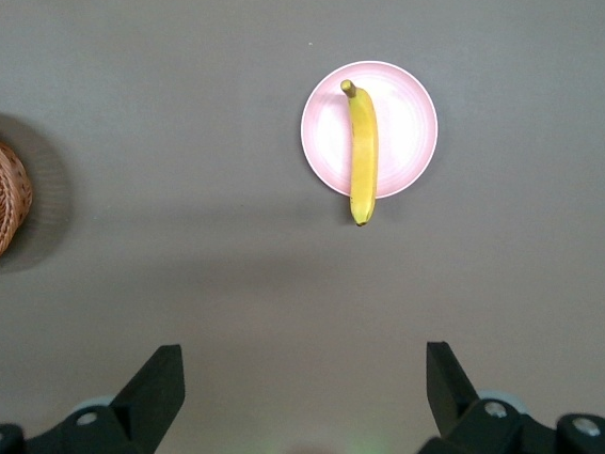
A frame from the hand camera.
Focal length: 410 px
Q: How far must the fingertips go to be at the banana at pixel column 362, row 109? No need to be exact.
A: About 43 centimeters
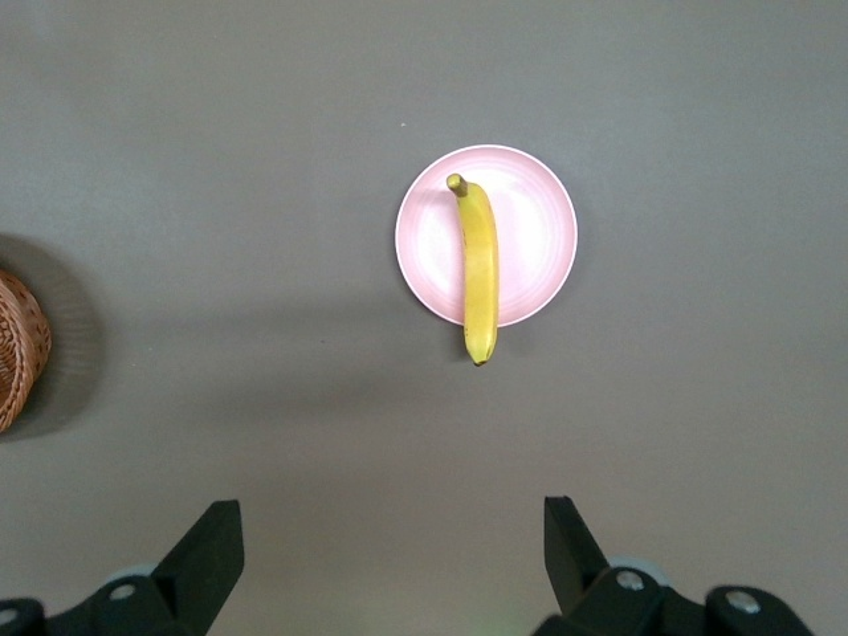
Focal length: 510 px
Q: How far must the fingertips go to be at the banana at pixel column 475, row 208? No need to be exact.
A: About 39 centimeters
